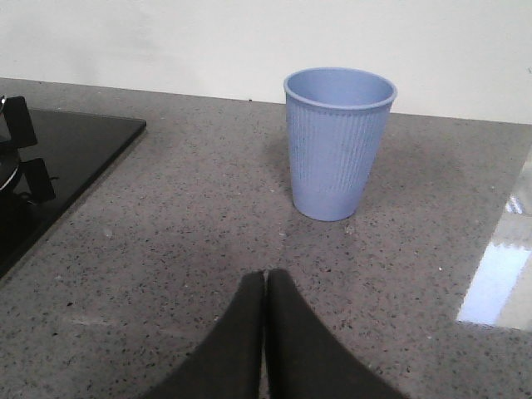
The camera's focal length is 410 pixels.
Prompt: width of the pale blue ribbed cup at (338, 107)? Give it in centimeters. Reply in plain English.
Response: The pale blue ribbed cup at (338, 107) is approximately 6.5 centimeters in width.

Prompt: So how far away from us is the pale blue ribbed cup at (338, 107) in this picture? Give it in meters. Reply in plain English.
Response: The distance from the camera to the pale blue ribbed cup at (338, 107) is 0.262 meters.

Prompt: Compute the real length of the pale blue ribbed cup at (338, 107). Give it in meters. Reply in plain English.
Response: At full length, the pale blue ribbed cup at (338, 107) measures close to 0.120 meters.

